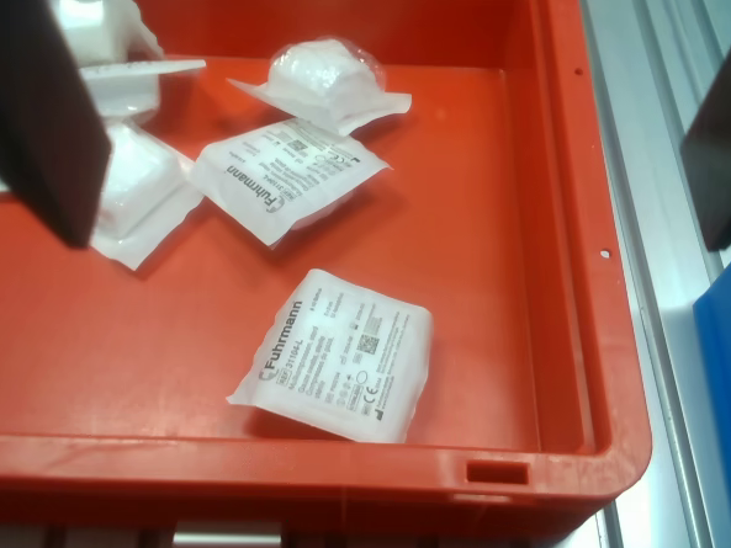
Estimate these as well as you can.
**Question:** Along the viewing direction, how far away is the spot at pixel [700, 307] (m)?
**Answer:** Approximately 0.380 meters

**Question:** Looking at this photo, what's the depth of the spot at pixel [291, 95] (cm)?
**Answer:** Approximately 39.8 centimeters

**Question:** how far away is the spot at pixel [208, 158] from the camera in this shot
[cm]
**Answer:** Approximately 38.6 centimeters

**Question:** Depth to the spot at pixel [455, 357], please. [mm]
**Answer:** Approximately 368 millimeters

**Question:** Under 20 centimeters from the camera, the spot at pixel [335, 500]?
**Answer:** No

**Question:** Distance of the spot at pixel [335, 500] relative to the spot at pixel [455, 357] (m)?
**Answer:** Approximately 0.116 meters

